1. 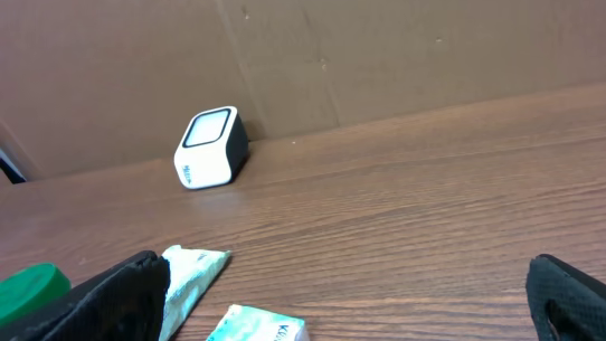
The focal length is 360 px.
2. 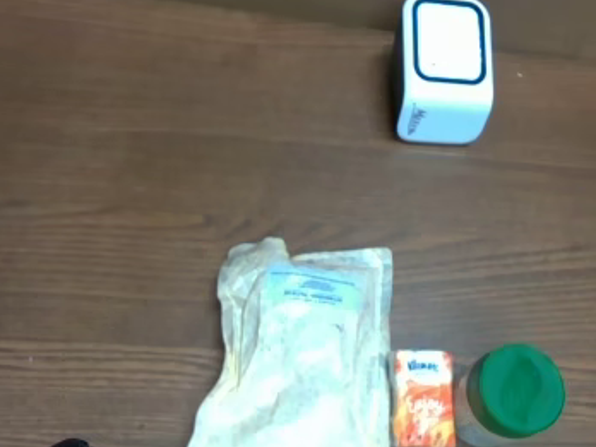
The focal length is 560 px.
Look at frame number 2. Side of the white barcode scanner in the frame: right.
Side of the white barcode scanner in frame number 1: left.
